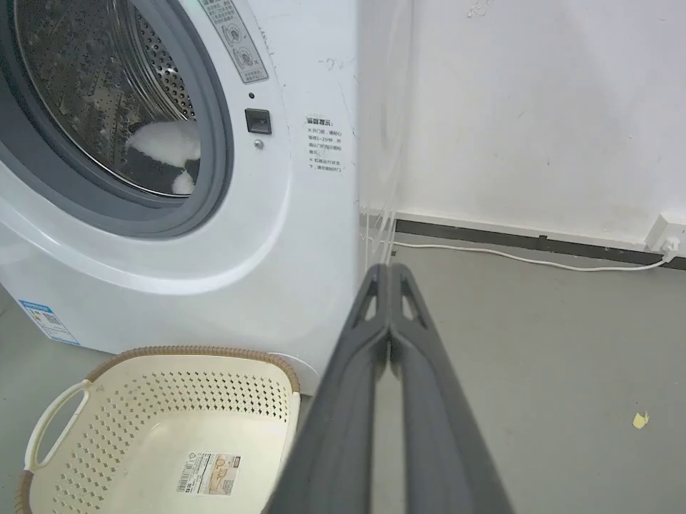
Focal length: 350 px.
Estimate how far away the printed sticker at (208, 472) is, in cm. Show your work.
Actual span ≈ 8.3 cm
Edges: (182, 471), (237, 475)
Apparent span = sqrt((237 - 182)^2 + (475 - 471)^2) = 55 px
Distance = focal length * actual span / apparent span = 350 * 8.3 / 55 = 52.8 cm
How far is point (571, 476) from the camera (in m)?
0.528
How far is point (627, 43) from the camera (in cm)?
64.5
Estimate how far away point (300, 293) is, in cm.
42.2
